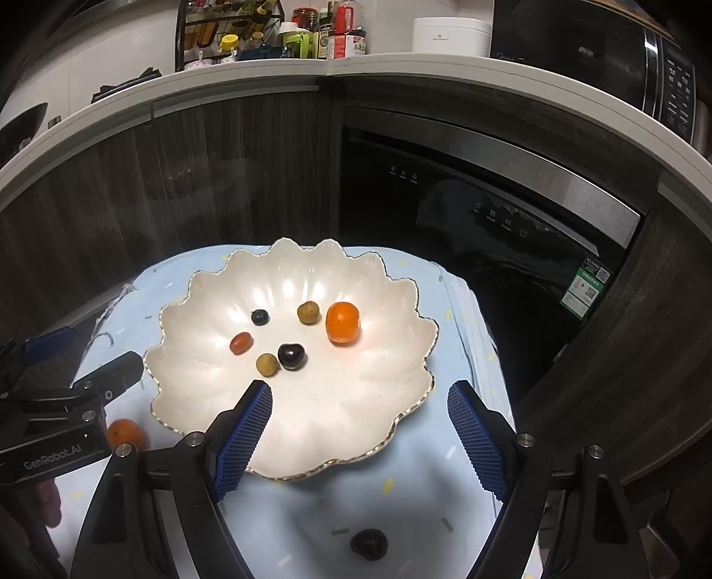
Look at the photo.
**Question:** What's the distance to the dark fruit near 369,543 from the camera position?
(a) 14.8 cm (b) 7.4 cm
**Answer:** (a) 14.8 cm

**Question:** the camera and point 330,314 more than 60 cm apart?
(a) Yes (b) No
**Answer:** (b) No

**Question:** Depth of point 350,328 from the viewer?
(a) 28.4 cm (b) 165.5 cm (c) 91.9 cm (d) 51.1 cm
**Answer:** (a) 28.4 cm

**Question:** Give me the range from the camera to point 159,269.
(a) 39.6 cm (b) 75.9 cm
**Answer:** (a) 39.6 cm

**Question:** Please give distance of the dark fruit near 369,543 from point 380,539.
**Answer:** 0.9 cm.

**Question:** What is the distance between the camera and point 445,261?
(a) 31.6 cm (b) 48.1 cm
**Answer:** (b) 48.1 cm

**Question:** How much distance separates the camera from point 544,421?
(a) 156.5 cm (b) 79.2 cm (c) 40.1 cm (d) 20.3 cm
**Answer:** (c) 40.1 cm

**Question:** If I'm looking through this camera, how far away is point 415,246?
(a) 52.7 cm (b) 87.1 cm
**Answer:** (a) 52.7 cm

